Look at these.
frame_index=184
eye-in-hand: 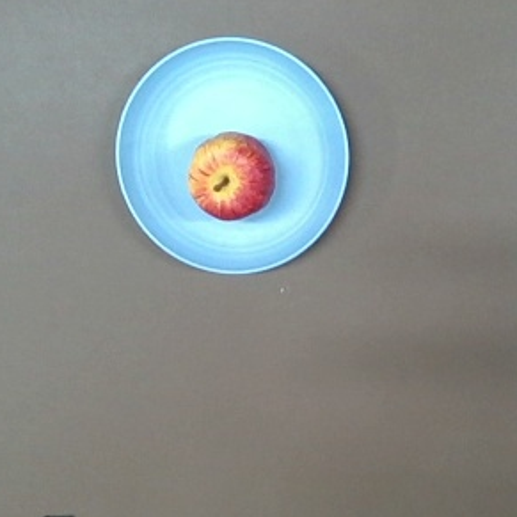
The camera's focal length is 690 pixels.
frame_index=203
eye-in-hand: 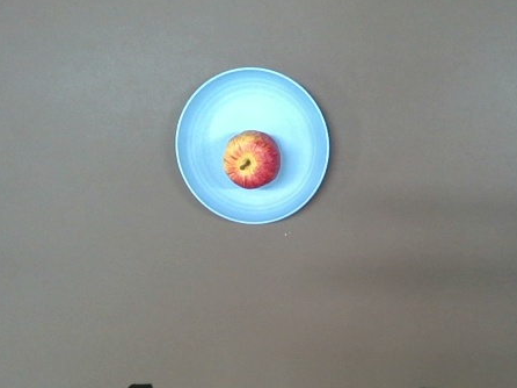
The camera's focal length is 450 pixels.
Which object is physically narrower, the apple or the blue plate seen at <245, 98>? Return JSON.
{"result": "apple"}
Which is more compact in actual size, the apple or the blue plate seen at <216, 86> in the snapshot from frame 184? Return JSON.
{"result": "apple"}
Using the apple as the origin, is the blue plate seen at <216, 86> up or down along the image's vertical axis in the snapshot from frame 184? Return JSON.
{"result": "up"}
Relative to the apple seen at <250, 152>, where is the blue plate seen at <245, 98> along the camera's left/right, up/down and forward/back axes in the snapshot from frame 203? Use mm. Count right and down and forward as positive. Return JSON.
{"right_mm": -11, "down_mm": -77, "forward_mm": 36}
